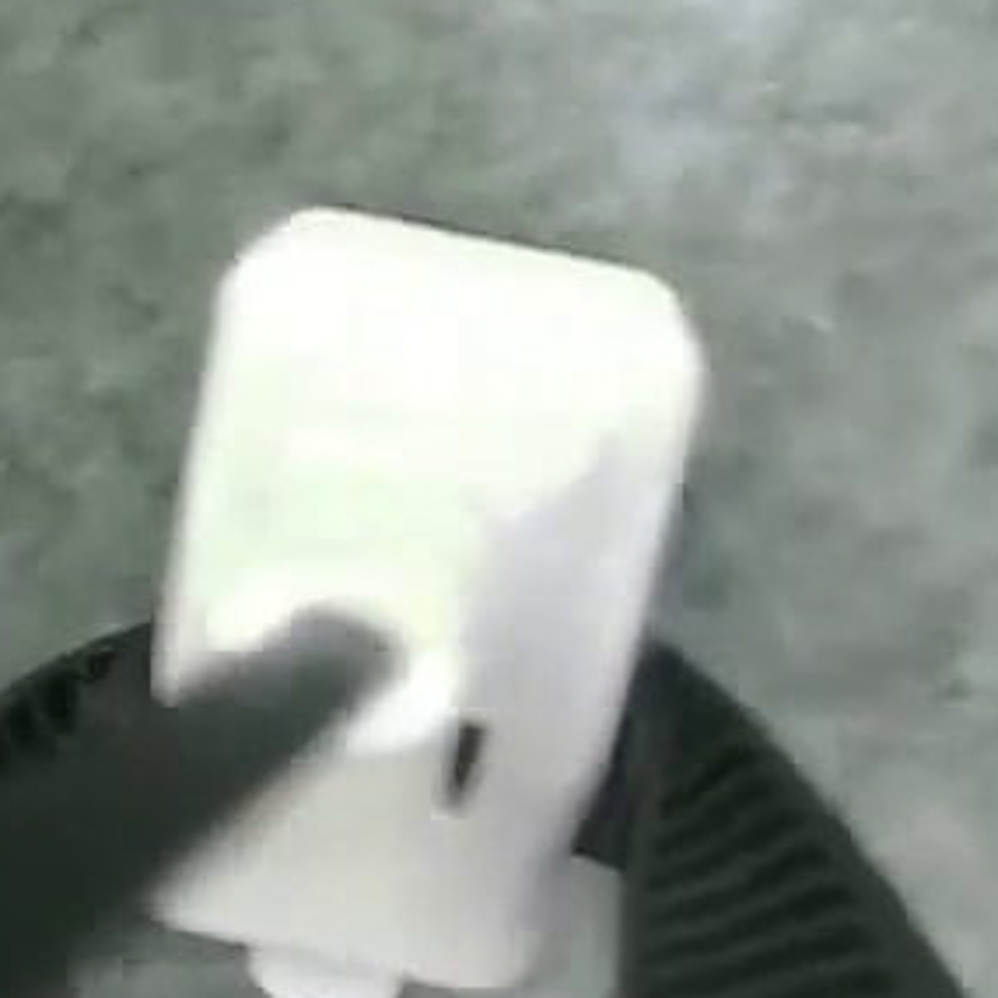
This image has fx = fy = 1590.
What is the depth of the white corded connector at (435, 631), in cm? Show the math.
Actual size ≈ 3.1 cm
Endpoints: (171, 579), (628, 670)
Size in the image = √((628 − 171)² + (670 − 579)²) = 466 px
Depth = focal length × actual size / size in the image = 1590 × 3.1 / 466 = 10.6 cm
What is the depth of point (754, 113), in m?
0.120
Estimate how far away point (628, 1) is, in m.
0.119
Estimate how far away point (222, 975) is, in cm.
14.3
